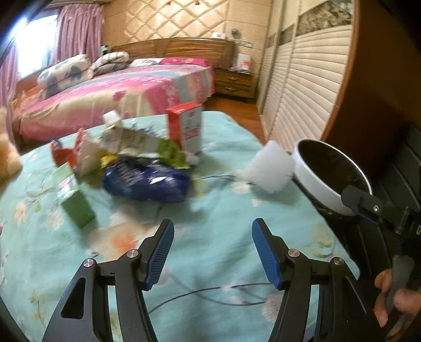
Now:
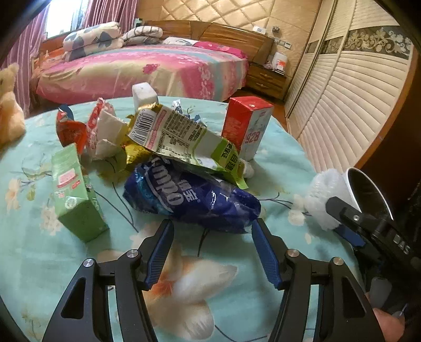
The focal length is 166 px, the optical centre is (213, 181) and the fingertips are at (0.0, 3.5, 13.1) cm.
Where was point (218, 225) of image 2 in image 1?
[162, 197]
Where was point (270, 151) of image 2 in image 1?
[218, 142]
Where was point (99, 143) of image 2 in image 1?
[84, 159]
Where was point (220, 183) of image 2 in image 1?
[159, 167]
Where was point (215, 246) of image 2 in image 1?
[168, 214]
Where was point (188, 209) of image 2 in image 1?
[140, 187]
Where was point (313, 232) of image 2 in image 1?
[261, 198]
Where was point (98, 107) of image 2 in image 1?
[80, 134]
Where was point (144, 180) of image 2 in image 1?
[112, 174]
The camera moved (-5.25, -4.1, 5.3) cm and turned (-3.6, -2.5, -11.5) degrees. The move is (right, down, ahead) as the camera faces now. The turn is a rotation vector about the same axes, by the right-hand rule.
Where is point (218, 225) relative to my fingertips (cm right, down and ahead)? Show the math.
In image 1: (162, 197)
Lens distortion: small
Corrected for the turn = (162, 197) rotated by (3.6, 2.5, 11.5) degrees = (169, 177)
Shift in x = 169 - 218 = -49 px
Pixels from centre = 169 - 213 = -44 px
Depth = (focal length · move right - pixels from centre · move ahead) / shift = (166 · (-5.25) - (-44) · 5.3) / (-49) = (-871.5 - (-233.2)) / (-49) = -638.3 / (-49) = 13.0 cm
Right of the camera ≈ 0.4 cm
Down from the camera ≈ 3.6 cm
Offset = (right, down, depth) - fingertips = (0.4, 3.6, 13.0) - (0.0, 3.5, 13.1) = (0.4, 0.1, -0.1) cm
Between the fingers? yes
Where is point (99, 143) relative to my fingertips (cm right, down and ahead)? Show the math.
In image 1: (84, 159)
Lens distortion: too large to triangulate
Depth by eye ≈ 15.8 cm
Right of the camera ≈ -13.4 cm
Down from the camera ≈ -4.5 cm
Offset = (right, down, depth) - fingertips = (-13.4, -4.5, 15.8) - (0.0, 3.5, 13.1) = (-13.4, -8.0, 2.7) cm
Between the fingers? no
